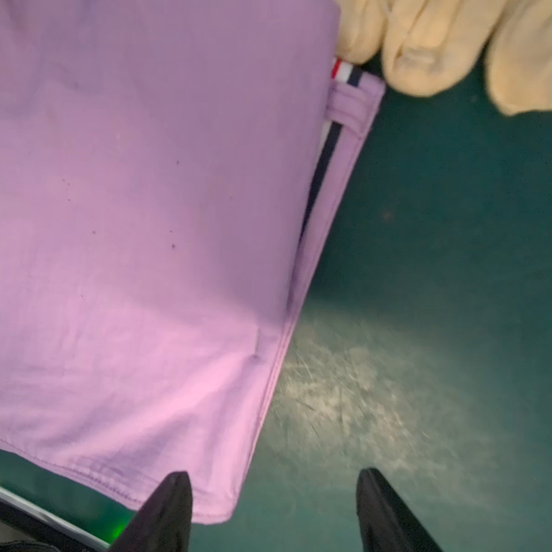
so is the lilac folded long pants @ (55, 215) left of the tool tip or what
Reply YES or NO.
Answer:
YES
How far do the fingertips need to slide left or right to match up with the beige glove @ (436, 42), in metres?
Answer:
0.060 metres right
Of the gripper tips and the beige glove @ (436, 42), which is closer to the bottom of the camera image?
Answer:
the gripper tips
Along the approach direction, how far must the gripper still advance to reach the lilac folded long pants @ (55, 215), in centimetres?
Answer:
8.4 centimetres
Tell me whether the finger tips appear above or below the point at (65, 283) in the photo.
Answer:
below
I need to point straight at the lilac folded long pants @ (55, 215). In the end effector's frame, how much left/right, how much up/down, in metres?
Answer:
0.107 metres left, 0.048 metres up
